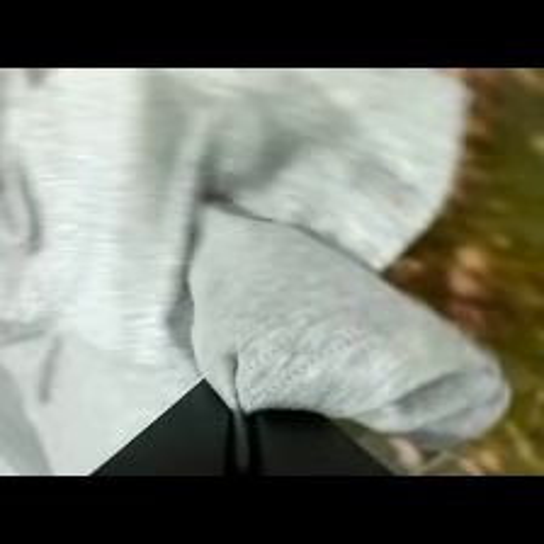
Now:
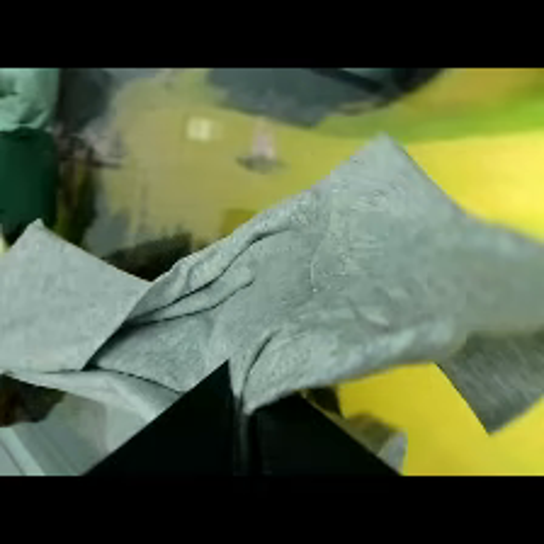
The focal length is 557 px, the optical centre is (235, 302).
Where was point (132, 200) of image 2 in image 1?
out of view
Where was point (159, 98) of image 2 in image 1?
out of view
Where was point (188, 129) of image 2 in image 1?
out of view
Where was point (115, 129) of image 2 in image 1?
out of view
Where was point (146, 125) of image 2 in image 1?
out of view
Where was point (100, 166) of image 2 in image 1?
out of view
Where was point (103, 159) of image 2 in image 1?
out of view
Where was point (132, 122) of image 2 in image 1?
out of view
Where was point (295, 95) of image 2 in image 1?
out of view
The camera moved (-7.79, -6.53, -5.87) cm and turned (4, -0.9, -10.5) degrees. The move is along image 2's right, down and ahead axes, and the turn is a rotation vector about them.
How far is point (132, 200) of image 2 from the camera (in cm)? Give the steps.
Same point in image 1: out of view, so can't triangulate
Depth ≈ 59.3 cm
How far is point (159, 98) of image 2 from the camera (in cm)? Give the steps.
Same point in image 1: out of view, so can't triangulate
Depth ≈ 56.2 cm
